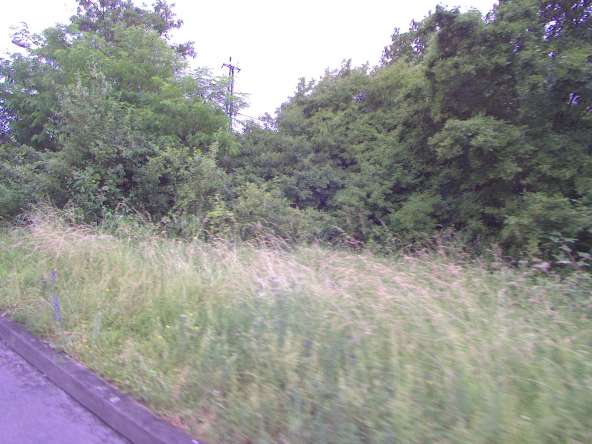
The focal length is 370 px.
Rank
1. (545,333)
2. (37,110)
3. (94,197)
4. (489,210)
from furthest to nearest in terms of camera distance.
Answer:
(37,110) → (94,197) → (489,210) → (545,333)

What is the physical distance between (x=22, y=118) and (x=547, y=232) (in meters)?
16.6

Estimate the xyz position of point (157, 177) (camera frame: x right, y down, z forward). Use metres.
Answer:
(-3.50, -1.08, 9.31)

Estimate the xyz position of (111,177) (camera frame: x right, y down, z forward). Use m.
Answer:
(-4.42, -1.02, 8.90)

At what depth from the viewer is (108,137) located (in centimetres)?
936

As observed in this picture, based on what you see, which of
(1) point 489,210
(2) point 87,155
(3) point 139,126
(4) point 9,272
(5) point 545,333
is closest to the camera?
(5) point 545,333

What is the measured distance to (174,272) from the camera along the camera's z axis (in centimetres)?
533

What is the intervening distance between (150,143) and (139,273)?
5801mm

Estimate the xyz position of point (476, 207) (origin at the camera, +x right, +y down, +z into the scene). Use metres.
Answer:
(4.38, -0.35, 8.76)

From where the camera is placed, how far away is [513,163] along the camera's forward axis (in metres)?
7.43

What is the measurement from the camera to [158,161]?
8.98 meters

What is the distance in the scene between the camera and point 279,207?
8230 mm

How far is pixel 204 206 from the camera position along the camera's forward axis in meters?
8.72

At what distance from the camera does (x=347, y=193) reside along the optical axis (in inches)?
371

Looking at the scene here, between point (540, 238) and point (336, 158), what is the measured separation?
6437 millimetres

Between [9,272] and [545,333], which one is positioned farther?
[9,272]

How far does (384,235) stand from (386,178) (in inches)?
64.8

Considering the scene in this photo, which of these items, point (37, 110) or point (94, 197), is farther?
point (37, 110)

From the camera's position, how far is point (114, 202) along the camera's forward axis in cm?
918

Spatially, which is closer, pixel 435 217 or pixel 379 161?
pixel 435 217

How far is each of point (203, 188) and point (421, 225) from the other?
5468 mm

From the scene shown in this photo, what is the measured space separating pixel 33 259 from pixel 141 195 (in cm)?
353

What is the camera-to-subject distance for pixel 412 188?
418 inches
